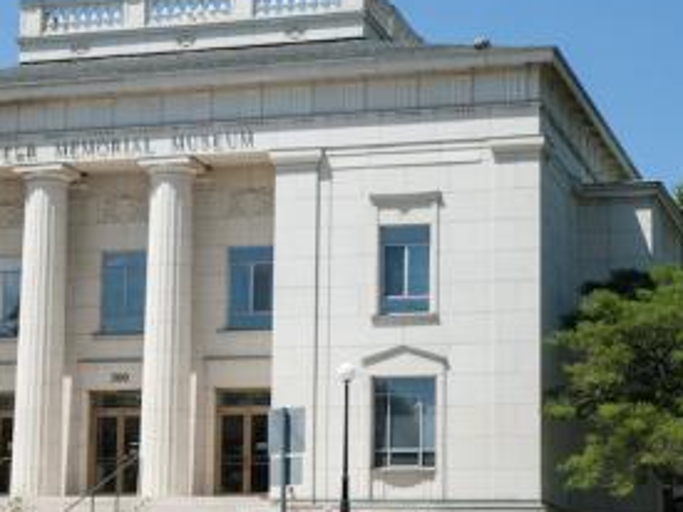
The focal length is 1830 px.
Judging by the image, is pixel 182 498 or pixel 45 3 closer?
pixel 182 498

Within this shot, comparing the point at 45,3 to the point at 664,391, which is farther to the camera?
the point at 45,3

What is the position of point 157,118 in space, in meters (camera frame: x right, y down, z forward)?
(-4.81, -3.62, 47.84)

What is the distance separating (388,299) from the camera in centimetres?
4599

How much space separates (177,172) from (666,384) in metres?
13.8

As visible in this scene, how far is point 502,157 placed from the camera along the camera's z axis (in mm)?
45414

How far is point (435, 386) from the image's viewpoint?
45.0 meters

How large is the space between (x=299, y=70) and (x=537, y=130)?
6171 mm

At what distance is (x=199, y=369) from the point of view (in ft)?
157

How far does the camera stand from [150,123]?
47917 millimetres

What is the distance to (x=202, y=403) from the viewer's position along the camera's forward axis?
156 feet

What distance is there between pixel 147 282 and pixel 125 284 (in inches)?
64.9

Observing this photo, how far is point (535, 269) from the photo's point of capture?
147 feet

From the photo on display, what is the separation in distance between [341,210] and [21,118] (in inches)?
367

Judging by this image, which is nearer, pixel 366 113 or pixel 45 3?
pixel 366 113

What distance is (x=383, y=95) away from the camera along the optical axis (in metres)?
46.5

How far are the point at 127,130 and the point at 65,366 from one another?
6.58 m

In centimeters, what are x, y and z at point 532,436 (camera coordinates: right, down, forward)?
(450, 427, 4405)

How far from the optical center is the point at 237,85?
4722 centimetres

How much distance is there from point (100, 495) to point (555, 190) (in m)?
14.1

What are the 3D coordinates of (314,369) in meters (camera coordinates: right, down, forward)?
(-0.68, 2.81, 45.66)
